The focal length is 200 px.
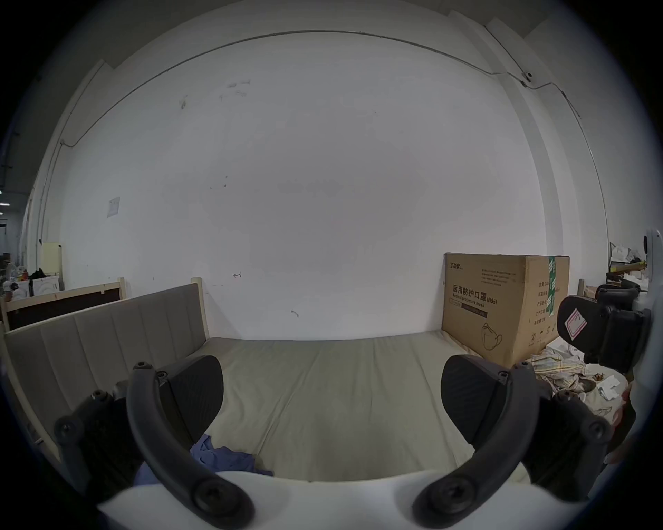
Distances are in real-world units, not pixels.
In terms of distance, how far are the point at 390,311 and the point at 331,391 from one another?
0.62m

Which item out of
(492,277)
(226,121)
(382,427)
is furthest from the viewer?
(226,121)

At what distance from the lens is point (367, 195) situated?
3.448 feet

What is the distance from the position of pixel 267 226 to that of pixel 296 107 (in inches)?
32.85

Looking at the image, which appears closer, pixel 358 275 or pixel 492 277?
pixel 492 277

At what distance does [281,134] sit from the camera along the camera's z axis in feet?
3.32

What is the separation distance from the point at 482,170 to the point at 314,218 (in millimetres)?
1258

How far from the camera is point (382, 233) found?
106.6 centimetres

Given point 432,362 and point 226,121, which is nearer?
point 432,362

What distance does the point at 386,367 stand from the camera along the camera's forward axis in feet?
2.47

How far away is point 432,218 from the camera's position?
1.07 meters

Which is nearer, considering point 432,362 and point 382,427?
point 382,427

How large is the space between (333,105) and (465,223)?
116.7cm

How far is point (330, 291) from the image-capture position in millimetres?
1077

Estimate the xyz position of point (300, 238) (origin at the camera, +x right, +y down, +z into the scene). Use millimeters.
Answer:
(-173, -152, 1056)

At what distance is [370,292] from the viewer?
1084 mm

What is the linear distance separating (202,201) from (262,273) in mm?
615

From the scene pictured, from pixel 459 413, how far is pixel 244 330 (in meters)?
1.22

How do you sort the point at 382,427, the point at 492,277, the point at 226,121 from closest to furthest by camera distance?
the point at 382,427, the point at 492,277, the point at 226,121

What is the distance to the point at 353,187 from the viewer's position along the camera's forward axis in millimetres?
1046

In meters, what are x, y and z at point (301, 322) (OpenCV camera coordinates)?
(-0.170, 0.321, 1.083)

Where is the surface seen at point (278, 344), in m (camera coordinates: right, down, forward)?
(-0.301, 0.441, 1.018)

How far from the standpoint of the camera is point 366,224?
106.1 cm
